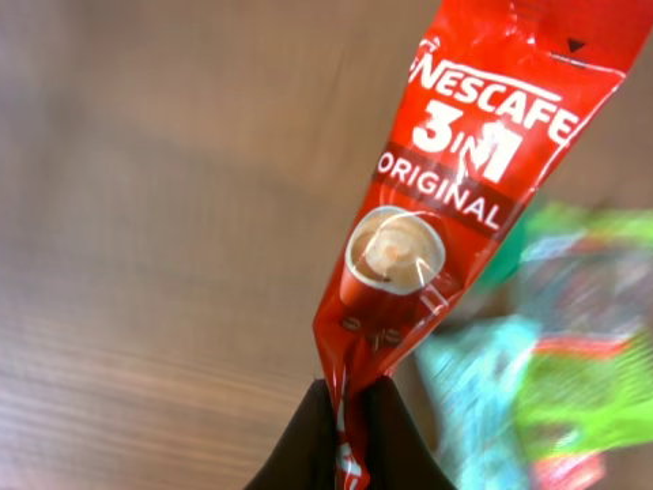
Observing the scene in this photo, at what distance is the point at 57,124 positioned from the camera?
9.84 inches

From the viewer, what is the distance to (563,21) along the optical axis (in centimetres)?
7.4

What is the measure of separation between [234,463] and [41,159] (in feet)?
0.697

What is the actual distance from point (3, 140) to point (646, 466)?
0.529m

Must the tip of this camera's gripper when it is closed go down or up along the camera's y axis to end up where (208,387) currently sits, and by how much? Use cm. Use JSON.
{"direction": "down", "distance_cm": 5.4}

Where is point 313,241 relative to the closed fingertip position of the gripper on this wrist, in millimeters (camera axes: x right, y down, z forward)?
(-13, -36, 190)

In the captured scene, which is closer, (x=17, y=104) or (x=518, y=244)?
(x=17, y=104)

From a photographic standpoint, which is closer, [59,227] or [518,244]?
[59,227]

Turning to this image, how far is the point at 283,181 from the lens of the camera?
0.914ft

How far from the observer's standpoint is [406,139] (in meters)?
0.082

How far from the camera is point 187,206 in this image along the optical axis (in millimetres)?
267

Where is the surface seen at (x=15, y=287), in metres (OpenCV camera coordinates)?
(-0.170, 0.024, 0.251)

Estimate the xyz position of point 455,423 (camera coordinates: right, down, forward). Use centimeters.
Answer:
(8.8, 12.3, 29.6)

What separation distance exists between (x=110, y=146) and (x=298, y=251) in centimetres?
12.3

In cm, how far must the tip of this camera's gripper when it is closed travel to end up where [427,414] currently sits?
23.9

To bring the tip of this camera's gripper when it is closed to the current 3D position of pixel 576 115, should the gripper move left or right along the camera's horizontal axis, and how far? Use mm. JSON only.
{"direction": "right", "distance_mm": 38}

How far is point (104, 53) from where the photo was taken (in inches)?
9.94

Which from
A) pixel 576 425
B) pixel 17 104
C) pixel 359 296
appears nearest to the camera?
pixel 359 296

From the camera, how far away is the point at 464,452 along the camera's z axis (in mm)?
290

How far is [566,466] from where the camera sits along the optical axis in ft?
1.015

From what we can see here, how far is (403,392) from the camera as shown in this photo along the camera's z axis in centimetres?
30.2

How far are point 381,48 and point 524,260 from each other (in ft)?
0.597

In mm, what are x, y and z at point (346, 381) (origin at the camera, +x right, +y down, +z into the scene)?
(4, 26, 84)

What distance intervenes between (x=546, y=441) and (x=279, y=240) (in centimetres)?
23.3

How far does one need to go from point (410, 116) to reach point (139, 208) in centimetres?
21.9

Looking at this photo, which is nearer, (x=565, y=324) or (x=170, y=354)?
(x=170, y=354)

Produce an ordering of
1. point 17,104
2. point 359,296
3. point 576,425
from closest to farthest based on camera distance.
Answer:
1. point 359,296
2. point 17,104
3. point 576,425
